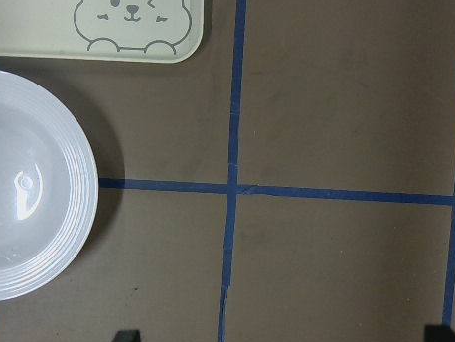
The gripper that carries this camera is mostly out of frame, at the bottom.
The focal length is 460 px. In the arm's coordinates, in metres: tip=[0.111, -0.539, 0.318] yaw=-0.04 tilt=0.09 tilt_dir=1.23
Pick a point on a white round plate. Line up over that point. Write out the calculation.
White round plate: pixel (12, 173)
Spot straight below the gripper: (250, 225)
Offset right in the image ≈ -0.241 m
Offset up in the image ≈ 0.058 m
Image right, in the arm's axes = (cos(yaw), sin(yaw)) = (cos(-0.04), sin(-0.04)) = (0.999, -0.040)
Image up, in the arm's axes = (-sin(yaw), cos(yaw)) = (0.040, 0.999)
Move = offset right × image right + offset up × image up = -0.241 × (0.999, -0.040) + 0.058 × (0.040, 0.999) = (-0.238, 0.068) m
Goal = tip + move = (0.111, -0.539) + (-0.238, 0.068) = (-0.127, -0.471) m
Distance to move = √((-0.238)² + 0.068²) = 0.248 m
Already lined up (within 0.02 m)? 0.248 ≥ 0.02, so no
